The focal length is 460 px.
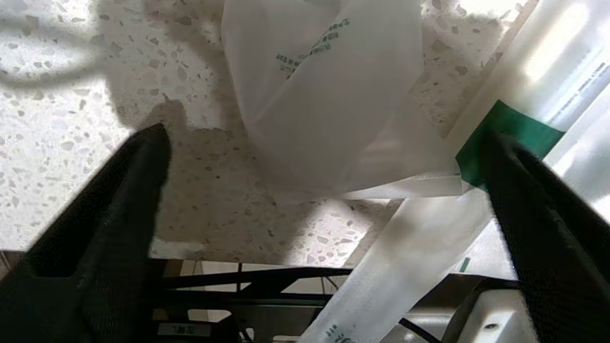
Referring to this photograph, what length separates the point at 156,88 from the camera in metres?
0.14

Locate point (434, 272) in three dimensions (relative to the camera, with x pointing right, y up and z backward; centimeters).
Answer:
(5.4, -4.3, -19.5)

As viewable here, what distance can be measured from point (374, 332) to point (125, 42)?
163 mm

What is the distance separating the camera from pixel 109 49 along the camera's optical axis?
0.440ft

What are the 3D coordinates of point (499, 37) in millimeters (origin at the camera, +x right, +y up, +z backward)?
(57, 39, -135)

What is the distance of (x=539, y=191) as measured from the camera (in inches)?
4.16

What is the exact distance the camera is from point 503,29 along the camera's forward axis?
5.23 inches

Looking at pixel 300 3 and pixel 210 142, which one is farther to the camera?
pixel 210 142

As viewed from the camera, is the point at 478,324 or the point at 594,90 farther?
the point at 478,324

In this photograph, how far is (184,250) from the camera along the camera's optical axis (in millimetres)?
193

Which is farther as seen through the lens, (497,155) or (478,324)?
(478,324)

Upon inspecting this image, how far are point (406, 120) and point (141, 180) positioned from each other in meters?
0.09

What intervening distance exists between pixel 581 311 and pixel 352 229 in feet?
0.35

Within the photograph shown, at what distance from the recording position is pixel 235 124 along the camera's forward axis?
152 millimetres

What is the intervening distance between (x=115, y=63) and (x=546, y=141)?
0.13 metres

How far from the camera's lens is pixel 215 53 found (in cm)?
13.6

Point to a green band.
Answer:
(520, 129)

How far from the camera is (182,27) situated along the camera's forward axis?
0.13m
